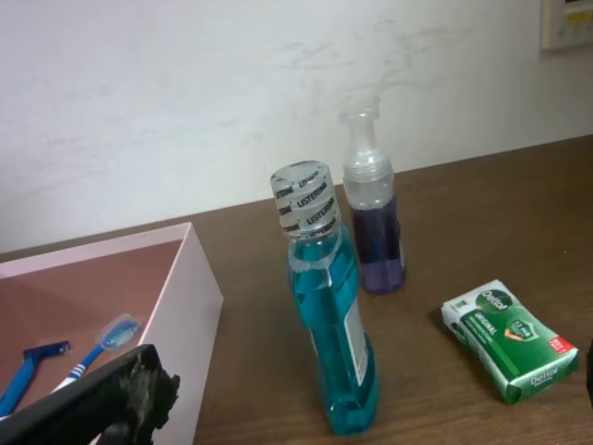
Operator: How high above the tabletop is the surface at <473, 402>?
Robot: 0 mm
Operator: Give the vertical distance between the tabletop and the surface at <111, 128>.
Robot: 146 mm
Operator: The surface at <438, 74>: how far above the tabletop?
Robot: 136 mm
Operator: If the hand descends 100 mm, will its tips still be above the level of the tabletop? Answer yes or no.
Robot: Yes
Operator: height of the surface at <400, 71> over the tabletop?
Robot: 149 mm
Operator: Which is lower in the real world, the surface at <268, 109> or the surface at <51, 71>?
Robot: The surface at <268, 109>
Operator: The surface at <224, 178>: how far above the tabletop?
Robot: 42 mm
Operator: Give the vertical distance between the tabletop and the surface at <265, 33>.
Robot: 226 mm
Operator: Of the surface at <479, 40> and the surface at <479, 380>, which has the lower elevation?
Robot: The surface at <479, 380>
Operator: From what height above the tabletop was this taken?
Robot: 251 mm
